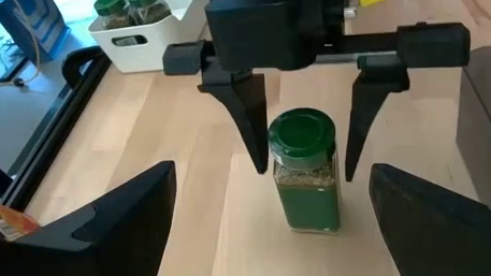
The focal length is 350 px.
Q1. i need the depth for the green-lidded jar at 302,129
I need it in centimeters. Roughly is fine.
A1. 23 cm

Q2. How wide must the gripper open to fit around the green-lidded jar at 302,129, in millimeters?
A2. 43 mm

